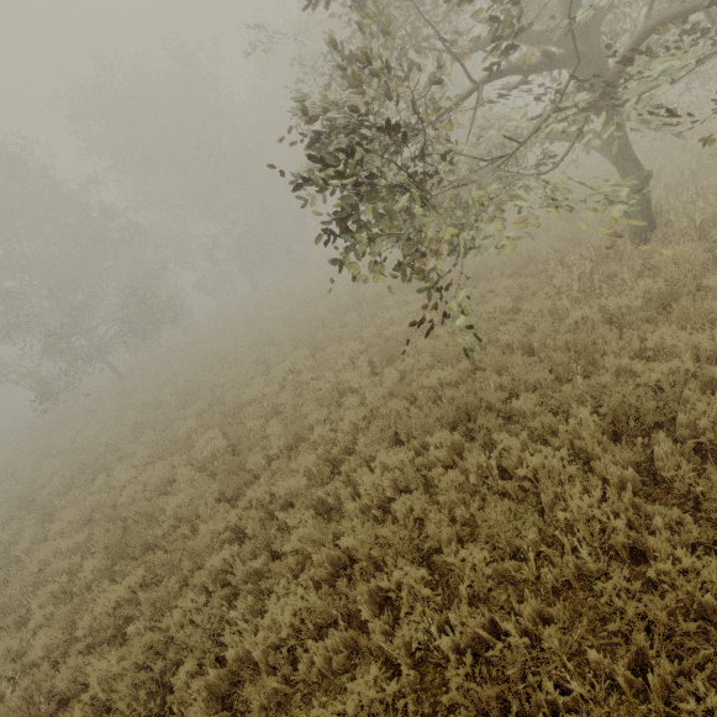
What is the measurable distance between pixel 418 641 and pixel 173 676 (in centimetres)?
336

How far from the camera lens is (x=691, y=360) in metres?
4.57

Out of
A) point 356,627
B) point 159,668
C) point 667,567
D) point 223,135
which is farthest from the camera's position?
point 223,135

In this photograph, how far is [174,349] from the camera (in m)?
30.0

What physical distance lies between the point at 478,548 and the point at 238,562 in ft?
11.8

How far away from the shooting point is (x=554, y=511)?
417 centimetres

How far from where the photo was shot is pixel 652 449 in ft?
14.9

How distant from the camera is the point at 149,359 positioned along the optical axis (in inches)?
1269

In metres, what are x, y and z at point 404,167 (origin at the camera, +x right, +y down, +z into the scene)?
(0.68, -2.82, 5.92)

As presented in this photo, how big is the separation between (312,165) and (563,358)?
551cm

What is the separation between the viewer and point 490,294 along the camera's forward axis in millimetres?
10262

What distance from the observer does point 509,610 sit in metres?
3.79

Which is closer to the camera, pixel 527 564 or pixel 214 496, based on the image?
pixel 527 564

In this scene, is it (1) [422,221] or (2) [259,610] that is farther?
(2) [259,610]

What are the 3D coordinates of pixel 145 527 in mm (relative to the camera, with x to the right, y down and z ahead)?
(-4031, 3208, 7464)

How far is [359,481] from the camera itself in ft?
20.5

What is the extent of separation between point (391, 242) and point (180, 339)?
28.5 meters

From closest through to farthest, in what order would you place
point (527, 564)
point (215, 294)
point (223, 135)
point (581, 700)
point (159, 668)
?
point (581, 700) < point (527, 564) < point (159, 668) < point (223, 135) < point (215, 294)

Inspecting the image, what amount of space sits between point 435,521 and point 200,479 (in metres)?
5.87

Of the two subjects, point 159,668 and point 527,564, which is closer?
point 527,564

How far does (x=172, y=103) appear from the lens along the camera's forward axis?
3081cm
